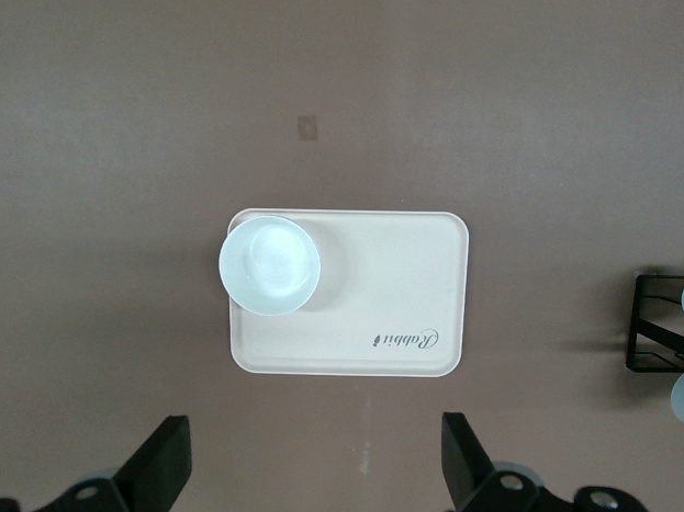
Depth of the bowl from the viewer? (Unit: centimetres) No need to be exact. Just the number.
54
How far is the point at column 277, row 345 from where the picture was taken? (Unit: centimetres) No need to be exact. Just the number.
58
Where in the image can you see the tray?
column 407, row 279
